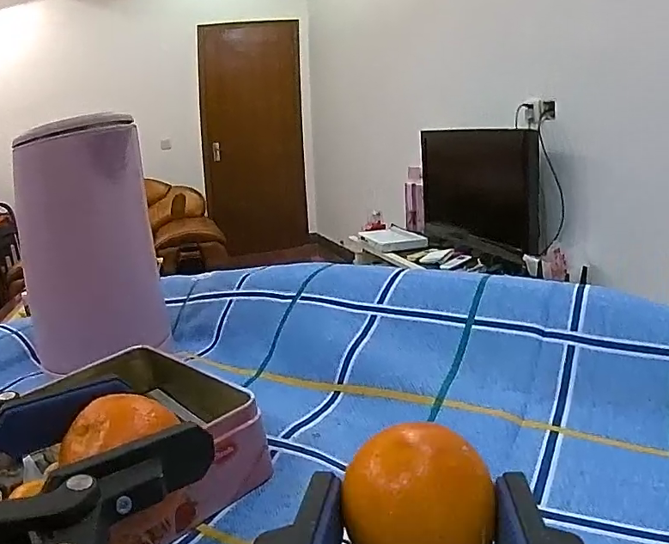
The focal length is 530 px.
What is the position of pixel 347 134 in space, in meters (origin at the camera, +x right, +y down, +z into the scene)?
(0.071, -0.972, 3.647)

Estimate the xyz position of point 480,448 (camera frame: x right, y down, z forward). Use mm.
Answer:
(83, 100, 282)

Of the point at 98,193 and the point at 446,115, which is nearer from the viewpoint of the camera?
the point at 98,193

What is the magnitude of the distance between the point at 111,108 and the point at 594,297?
4392mm

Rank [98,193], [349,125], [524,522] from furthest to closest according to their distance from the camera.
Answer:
[349,125] → [98,193] → [524,522]

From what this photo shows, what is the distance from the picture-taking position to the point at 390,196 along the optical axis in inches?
121.40

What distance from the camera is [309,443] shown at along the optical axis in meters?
0.307

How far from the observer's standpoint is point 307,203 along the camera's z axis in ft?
15.243

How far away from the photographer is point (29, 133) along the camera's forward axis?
15.18 inches

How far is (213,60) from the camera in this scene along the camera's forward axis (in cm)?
416.6

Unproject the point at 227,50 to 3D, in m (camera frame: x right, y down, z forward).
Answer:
(-0.958, -1.903, 4.180)

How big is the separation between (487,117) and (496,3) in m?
0.505

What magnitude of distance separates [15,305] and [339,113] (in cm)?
256.5

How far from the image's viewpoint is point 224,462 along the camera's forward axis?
25.2cm

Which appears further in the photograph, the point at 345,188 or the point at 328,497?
the point at 345,188

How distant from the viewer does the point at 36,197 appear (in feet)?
1.301

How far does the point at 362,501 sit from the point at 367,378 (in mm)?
266

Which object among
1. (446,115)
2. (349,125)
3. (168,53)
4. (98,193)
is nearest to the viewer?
(98,193)

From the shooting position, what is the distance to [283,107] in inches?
174.00

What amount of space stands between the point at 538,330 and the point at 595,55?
1.518 m

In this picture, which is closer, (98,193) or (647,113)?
(98,193)

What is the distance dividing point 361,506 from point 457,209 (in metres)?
2.124

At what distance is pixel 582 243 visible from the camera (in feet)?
5.399
